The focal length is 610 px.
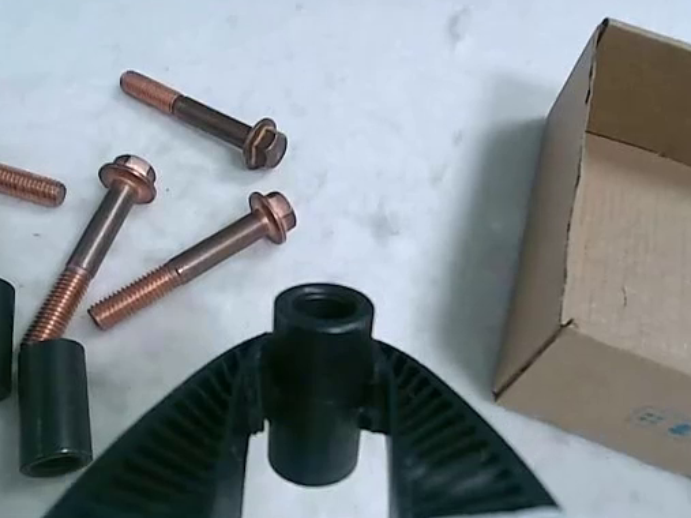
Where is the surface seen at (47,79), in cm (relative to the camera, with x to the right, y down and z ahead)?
(-11.8, -7.1, 24.6)

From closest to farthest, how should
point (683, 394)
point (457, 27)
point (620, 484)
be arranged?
1. point (683, 394)
2. point (620, 484)
3. point (457, 27)

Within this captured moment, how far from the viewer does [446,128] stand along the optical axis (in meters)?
0.257

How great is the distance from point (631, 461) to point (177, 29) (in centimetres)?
24.5

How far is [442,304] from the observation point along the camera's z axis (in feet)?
0.683

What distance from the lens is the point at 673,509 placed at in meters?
0.178

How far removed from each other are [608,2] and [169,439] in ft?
1.075

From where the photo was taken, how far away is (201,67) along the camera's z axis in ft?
0.856

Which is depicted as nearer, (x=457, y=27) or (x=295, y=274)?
(x=295, y=274)

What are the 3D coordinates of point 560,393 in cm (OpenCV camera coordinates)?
(6.0, 3.8, 17.2)

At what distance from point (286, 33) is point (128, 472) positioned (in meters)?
0.232

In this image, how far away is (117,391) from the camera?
0.178 m

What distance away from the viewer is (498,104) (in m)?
0.270

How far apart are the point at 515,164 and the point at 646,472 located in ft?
0.407

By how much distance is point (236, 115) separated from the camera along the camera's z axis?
0.248 meters

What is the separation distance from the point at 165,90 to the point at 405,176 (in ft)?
0.321

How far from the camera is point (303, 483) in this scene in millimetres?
127

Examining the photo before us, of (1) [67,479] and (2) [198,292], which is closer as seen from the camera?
(1) [67,479]

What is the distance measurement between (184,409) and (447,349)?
110 mm

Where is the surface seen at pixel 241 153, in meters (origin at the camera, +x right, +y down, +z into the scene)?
(-0.040, -0.040, 0.236)

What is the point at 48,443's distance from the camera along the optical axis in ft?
0.509

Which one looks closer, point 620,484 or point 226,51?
point 620,484

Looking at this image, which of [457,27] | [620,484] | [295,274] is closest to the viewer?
[620,484]
